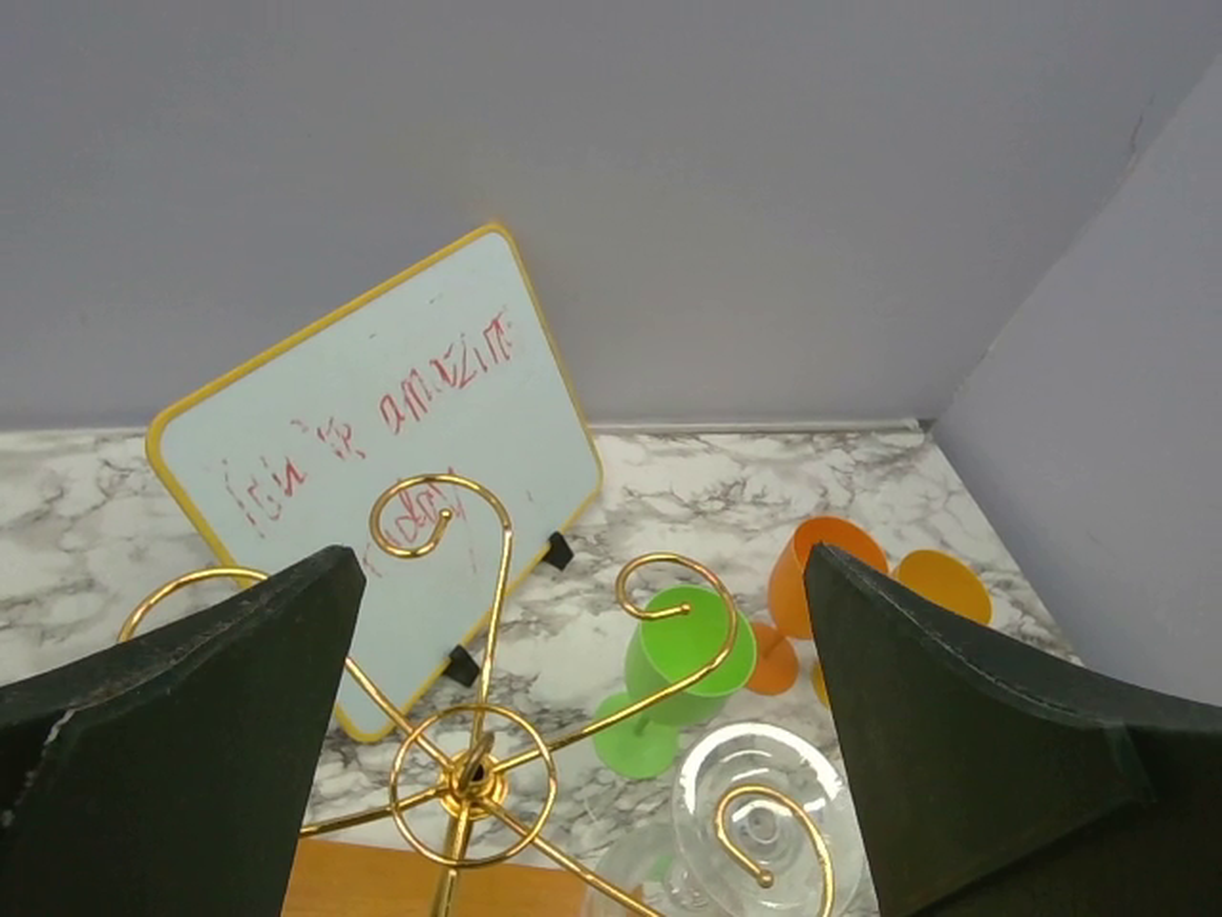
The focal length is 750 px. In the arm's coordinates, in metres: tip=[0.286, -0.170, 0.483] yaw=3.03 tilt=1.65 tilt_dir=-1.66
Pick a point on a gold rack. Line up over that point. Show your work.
Gold rack: pixel (472, 782)
Where the gripper would land: (485, 826)
Error right in the picture: about -0.006 m
Error up in the picture: about 0.011 m
Picture right, in the arm's axes = (cos(yaw), sin(yaw)) = (cos(3.03), sin(3.03)) = (-0.994, 0.111)
Picture up, in the arm's axes = (-sin(yaw), cos(yaw)) = (-0.111, -0.994)
Move = error right * picture right + error up * picture up = -0.006 * (-0.994, 0.111) + 0.011 * (-0.111, -0.994) = (0.005, -0.012) m
Target = tip + move = (0.286, -0.170) + (0.005, -0.012) = (0.291, -0.182) m
Length of the move = sqrt(0.005^2 + (-0.012)^2) = 0.013 m
Already lined up (within 0.02 m)? 0.013 < 0.02, so yes
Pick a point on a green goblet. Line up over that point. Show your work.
Green goblet: pixel (669, 648)
Where the gripper would land: (485, 826)
Error right in the picture: about 0.131 m
Error up in the picture: about 0.190 m
Picture right, in the arm's axes = (cos(yaw), sin(yaw)) = (cos(3.03), sin(3.03)) = (-0.994, 0.111)
Picture up, in the arm's axes = (-sin(yaw), cos(yaw)) = (-0.111, -0.994)
Move = error right * picture right + error up * picture up = 0.131 * (-0.994, 0.111) + 0.190 * (-0.111, -0.994) = (-0.151, -0.174) m
Target = tip + move = (0.286, -0.170) + (-0.151, -0.174) = (0.135, -0.344) m
Length of the move = sqrt((-0.151)^2 + (-0.174)^2) = 0.230 m
Already lined up (within 0.02 m)? 0.230 >= 0.02, so no
